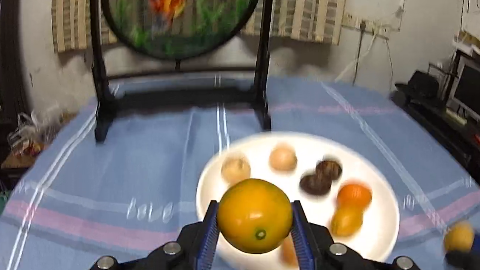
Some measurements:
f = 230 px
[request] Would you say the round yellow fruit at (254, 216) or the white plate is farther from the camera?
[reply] Farther: the white plate
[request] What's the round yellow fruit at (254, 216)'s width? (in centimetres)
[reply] About 3.5 cm.
